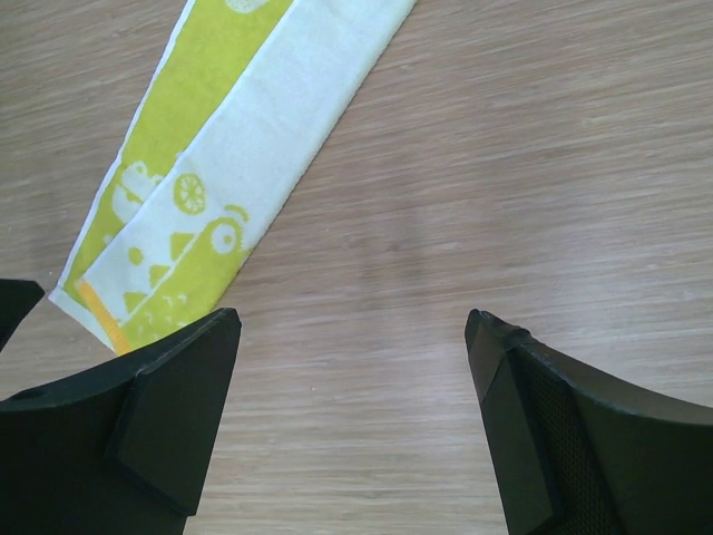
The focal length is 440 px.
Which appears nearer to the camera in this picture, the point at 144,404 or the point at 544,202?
the point at 144,404

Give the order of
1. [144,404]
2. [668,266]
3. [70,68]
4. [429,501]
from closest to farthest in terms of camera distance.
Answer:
1. [144,404]
2. [668,266]
3. [429,501]
4. [70,68]

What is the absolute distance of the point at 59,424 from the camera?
0.061 meters

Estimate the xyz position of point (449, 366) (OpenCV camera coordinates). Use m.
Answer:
(0.064, 0.070, 0.307)

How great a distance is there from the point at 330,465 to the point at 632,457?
0.304 metres

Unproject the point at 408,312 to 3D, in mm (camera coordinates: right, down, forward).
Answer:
(36, 33, 312)

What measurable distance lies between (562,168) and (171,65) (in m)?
0.302

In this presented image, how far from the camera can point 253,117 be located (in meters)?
0.329

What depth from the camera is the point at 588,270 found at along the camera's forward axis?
0.283m

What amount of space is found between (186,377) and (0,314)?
0.789ft

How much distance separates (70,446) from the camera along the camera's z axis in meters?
0.064

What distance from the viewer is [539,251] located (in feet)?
0.950

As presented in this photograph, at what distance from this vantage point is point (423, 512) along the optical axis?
1.037 ft

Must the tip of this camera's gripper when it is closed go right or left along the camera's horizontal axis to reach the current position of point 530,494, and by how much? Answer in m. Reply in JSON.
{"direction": "right", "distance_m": 0.041}

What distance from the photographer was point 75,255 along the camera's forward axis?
377mm

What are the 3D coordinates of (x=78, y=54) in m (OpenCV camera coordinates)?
(-0.239, -0.182, 0.368)

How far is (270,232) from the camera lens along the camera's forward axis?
33.6 centimetres

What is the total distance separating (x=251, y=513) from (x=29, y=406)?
34.1cm

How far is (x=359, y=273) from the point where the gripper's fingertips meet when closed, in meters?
0.171

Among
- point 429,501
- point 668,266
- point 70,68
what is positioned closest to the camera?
point 668,266

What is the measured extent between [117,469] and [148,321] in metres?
0.313

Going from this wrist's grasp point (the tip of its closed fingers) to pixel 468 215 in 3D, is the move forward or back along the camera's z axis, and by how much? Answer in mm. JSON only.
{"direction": "forward", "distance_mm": 150}

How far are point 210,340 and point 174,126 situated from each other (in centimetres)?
28.0

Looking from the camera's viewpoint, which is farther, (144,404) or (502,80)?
(502,80)

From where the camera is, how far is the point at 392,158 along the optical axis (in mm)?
310

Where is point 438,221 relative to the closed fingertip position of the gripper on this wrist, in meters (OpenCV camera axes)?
(0.059, -0.050, 0.155)

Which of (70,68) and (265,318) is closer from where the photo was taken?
(265,318)
